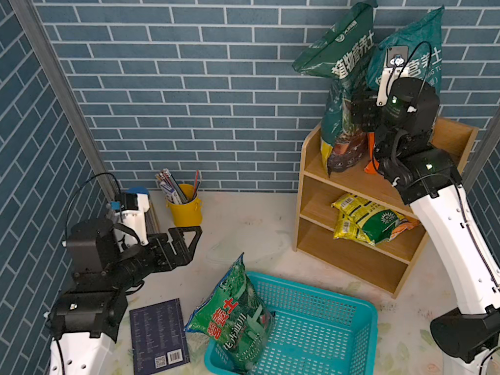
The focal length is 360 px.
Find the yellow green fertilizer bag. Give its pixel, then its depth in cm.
(357, 218), 88.6 cm
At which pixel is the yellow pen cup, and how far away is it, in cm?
(185, 215), 111.0 cm
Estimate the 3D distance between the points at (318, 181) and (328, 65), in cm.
26.0
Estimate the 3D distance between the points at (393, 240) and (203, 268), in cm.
53.4
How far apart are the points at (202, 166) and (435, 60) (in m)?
0.730
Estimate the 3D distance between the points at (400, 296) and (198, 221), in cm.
64.3
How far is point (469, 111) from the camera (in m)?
1.023
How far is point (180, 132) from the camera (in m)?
1.073
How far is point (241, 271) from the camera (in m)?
0.802
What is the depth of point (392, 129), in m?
0.528
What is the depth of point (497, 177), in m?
1.071
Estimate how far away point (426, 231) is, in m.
0.538
